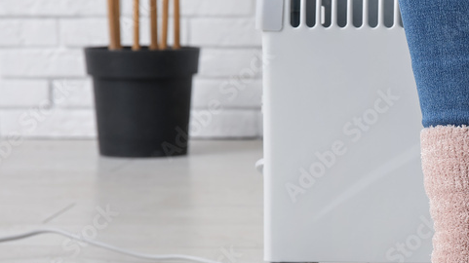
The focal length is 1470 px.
the black plant pot at [142, 99] distance from the white electric heater at [381, 119] - 3.6 ft
distance between the surface at [64, 43] and the surface at [292, 220] - 4.6 ft
camera range to the white electric heater - 5.2 ft
camera depth of the surface at [64, 43] - 9.4 ft
viewer distance to the black plant pot - 8.5 ft
